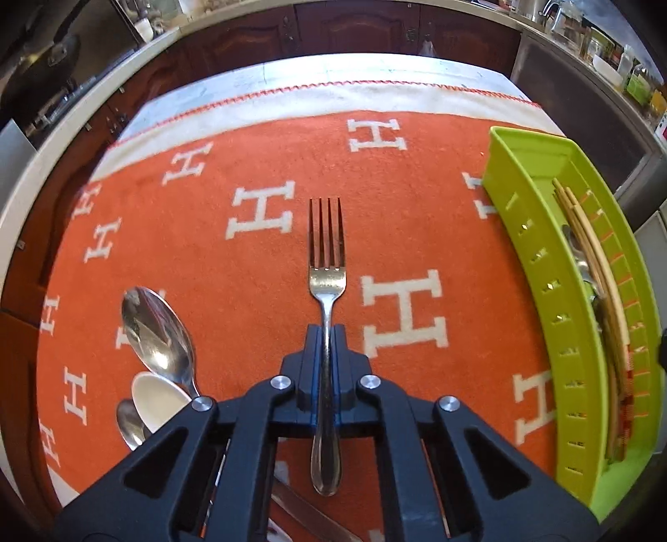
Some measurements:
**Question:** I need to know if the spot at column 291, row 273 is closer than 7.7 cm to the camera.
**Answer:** Nope.

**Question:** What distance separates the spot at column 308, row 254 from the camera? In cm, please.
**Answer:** About 15.1 cm.

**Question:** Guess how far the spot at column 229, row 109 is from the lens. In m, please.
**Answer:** About 0.241 m.

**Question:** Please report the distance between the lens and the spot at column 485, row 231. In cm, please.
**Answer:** About 14.8 cm.

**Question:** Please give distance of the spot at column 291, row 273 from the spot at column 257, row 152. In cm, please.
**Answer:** About 11.7 cm.

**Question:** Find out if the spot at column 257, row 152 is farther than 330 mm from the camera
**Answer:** Nope.

